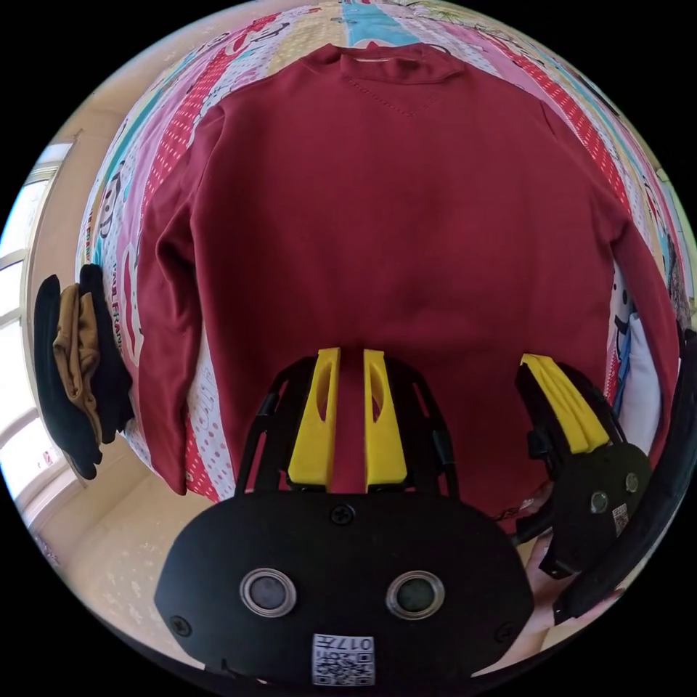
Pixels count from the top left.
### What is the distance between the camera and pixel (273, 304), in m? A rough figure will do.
About 0.16 m.

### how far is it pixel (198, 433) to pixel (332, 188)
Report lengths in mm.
About 325 mm.

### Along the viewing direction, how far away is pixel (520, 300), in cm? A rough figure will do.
About 13 cm.

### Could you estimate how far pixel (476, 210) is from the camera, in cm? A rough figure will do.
About 12 cm.

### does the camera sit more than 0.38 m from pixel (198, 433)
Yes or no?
No.

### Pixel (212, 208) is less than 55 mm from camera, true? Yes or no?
No.

